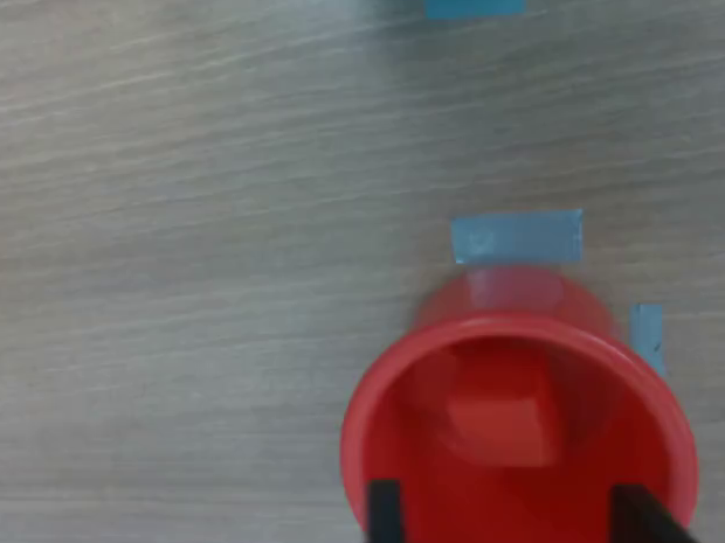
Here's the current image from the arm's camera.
In this picture, how far from the camera is pixel (476, 350), in centimetres? Round it. 25 centimeters
Pick the nearer of pixel (491, 332) and pixel (565, 186). pixel (491, 332)
depth from camera for pixel (276, 21)
(Unit: centimetres) Round it. 24 centimeters
how far away is pixel (45, 173) from the camera in this shot
(Unit: centimetres) Round it. 28 centimeters
Could you check if pixel (271, 426) is closer to the camera than 10 centimeters? no
What's the distance from my viewpoint to pixel (599, 299), in centimetres? Round it. 25 centimeters
How far is pixel (565, 186) from pixel (491, 332), in centimetres? Round it. 8 centimeters
